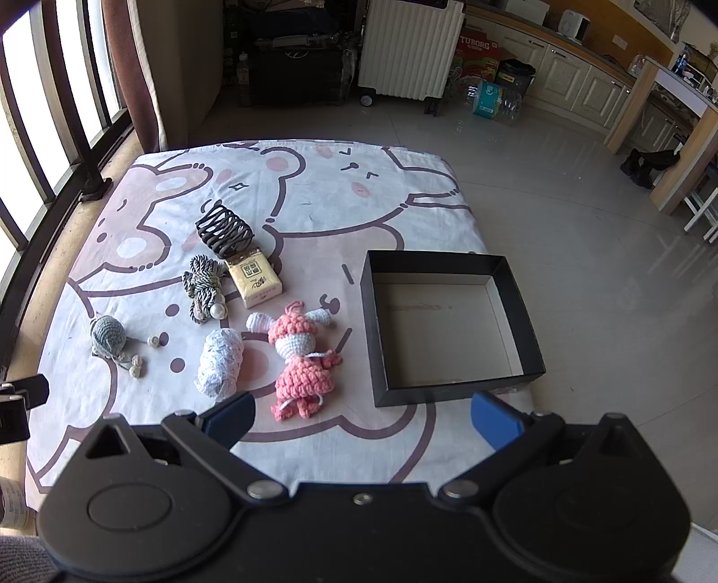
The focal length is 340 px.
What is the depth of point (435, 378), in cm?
40.4
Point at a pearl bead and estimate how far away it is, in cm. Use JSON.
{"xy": [217, 311], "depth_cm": 38.4}
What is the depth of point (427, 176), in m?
0.632
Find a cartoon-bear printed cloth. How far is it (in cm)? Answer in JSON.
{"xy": [314, 206], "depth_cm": 53.9}
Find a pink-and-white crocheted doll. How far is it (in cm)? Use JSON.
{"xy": [301, 358], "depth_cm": 36.0}
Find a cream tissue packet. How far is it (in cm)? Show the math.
Position in the image: (255, 280)
Edge pixels: (235, 285), (272, 268)
Size in the image = √((272 - 235)² + (285 - 268)²) = 41 px
Real size ≈ 5.3 cm
Depth = focal length × real size / size in the image = 340 × 5.3 / 41 = 44.0 cm
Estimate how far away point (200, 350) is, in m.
0.382
